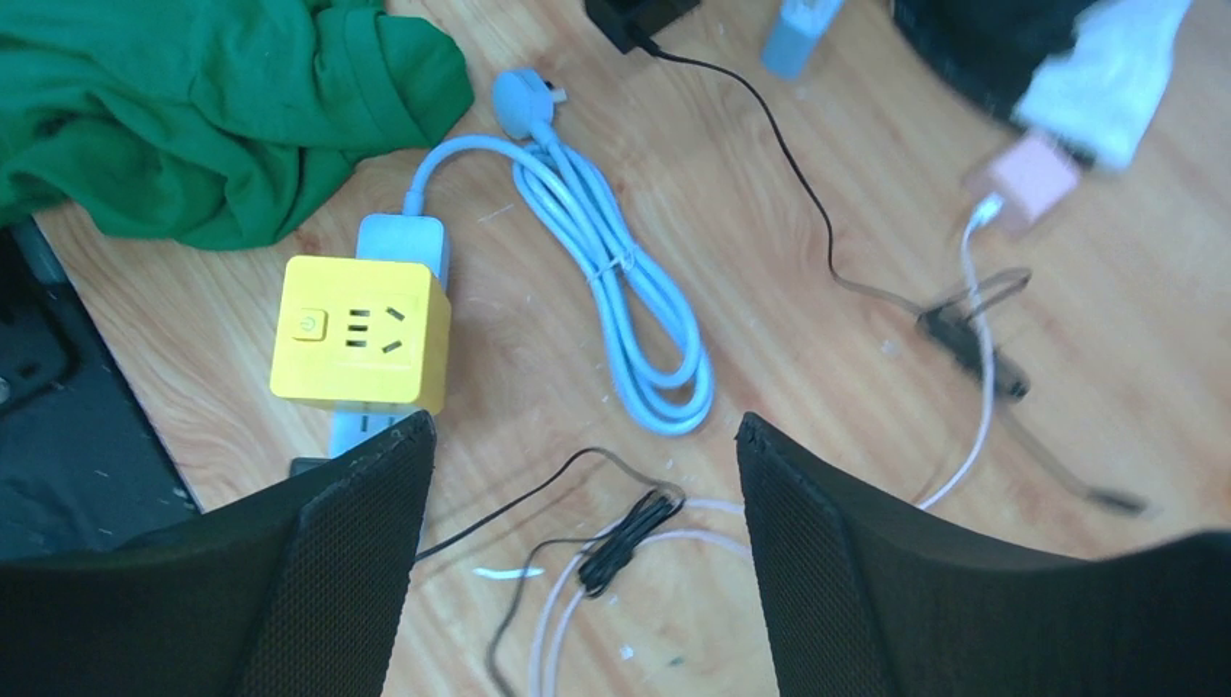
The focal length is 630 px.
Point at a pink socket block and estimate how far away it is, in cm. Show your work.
Position in the image: (1032, 174)
Endpoints: (1002, 154), (1050, 208)
Size in the image = √((1050 − 1002)² + (208 − 154)²) = 72 px
Real size ≈ 4.1 cm
Depth = focal length × real size ÷ size in the image = 630 × 4.1 ÷ 72 = 35.9 cm
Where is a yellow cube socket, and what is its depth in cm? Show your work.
Position in the image: (365, 315)
Endpoints: (356, 409), (367, 260)
Size in the image = √((367 − 356)² + (409 − 260)²) = 149 px
Real size ≈ 6.1 cm
Depth = focal length × real size ÷ size in the image = 630 × 6.1 ÷ 149 = 25.8 cm
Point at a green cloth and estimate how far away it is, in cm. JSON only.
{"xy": [198, 112], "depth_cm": 31.3}
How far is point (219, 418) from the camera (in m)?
0.324
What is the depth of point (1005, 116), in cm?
37.8
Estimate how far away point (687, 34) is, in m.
0.387
